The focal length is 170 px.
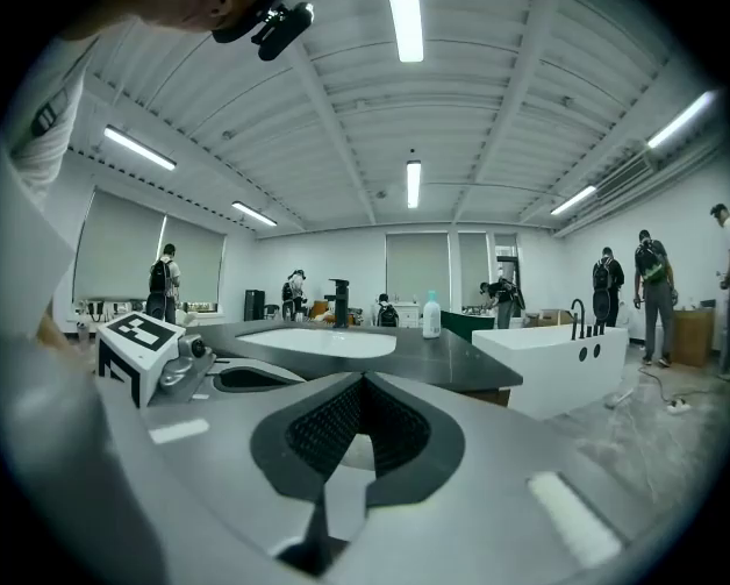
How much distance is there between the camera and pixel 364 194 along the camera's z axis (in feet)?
9.500

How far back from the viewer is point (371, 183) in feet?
9.194

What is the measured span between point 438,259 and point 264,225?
484.7 cm

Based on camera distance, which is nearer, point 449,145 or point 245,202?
point 449,145

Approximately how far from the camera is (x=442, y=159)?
211.6 cm

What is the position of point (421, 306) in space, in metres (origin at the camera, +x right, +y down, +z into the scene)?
(1.359, 0.340, 4.115)

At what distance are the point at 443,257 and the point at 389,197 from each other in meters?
1.950

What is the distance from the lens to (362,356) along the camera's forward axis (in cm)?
33.9

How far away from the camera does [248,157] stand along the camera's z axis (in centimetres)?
193.8

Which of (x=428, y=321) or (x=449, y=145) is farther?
(x=449, y=145)

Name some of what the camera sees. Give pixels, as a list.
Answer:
- white tub (551, 352)

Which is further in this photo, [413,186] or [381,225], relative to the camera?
[381,225]

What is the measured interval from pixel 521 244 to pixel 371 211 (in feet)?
12.777

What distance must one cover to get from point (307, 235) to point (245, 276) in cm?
224.1

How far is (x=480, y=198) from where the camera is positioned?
9.654 feet

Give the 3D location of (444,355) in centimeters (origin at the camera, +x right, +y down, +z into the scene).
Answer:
(16.2, 12.9, 33.0)

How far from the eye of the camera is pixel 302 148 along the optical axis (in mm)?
1952

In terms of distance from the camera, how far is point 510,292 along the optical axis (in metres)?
2.839
